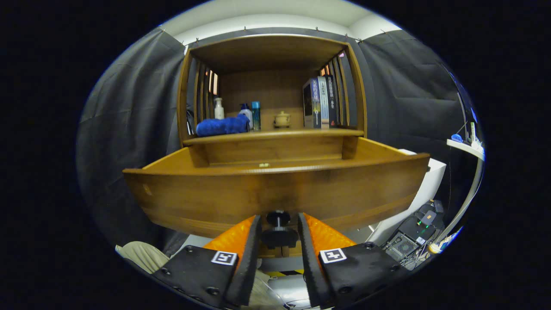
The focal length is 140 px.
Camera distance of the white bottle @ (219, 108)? 53.7 centimeters
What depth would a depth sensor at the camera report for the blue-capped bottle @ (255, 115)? 57.4 centimeters
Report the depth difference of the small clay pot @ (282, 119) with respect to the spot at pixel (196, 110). 19.4 centimeters
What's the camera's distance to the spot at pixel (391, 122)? 85.1 centimeters
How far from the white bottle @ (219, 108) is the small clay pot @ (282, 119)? 28.4 centimeters
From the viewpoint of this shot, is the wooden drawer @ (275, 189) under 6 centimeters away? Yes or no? no
